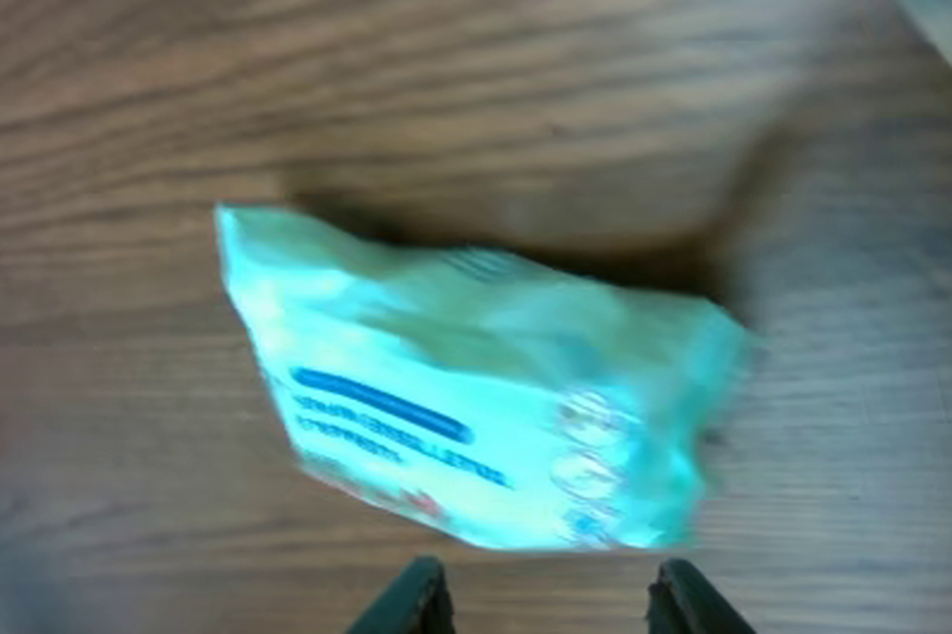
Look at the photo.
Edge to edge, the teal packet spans 64 millimetres.
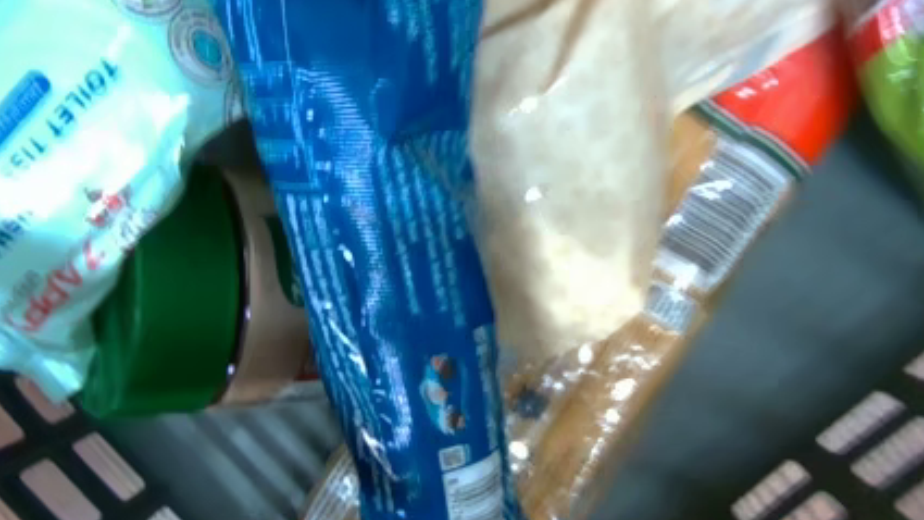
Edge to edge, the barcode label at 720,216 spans 25 millimetres.
